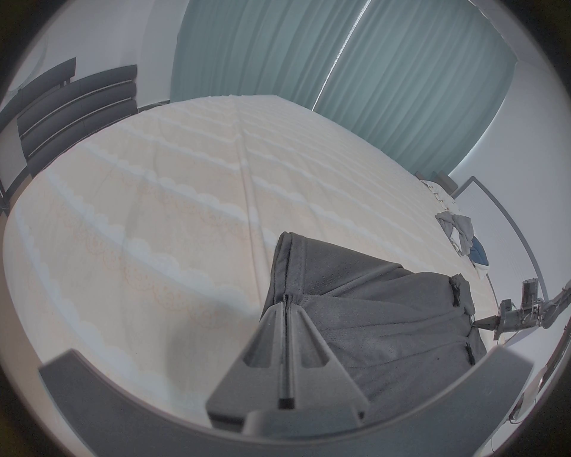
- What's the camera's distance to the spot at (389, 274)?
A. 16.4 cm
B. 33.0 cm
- A.
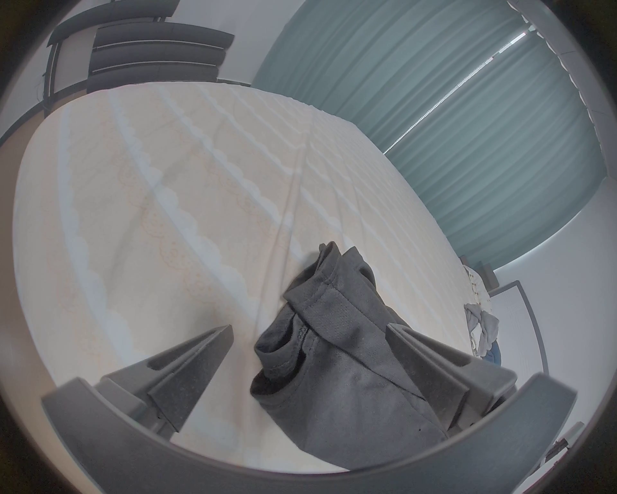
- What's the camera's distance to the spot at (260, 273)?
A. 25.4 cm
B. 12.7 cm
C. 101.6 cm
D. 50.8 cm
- B.
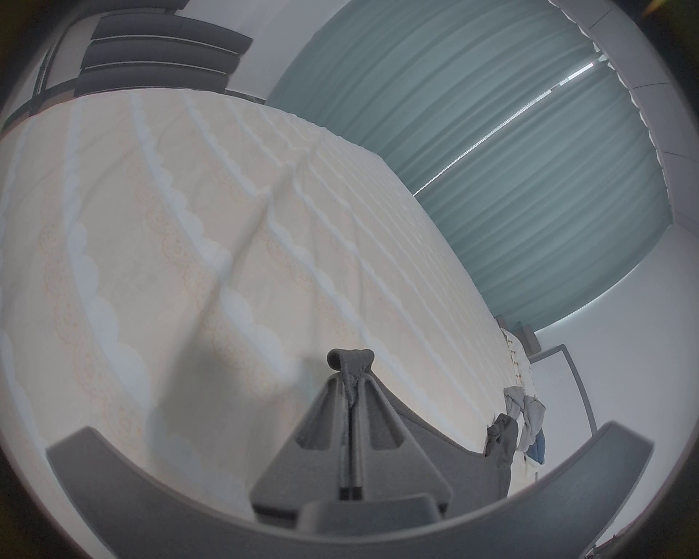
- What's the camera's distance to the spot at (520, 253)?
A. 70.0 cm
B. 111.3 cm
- B.
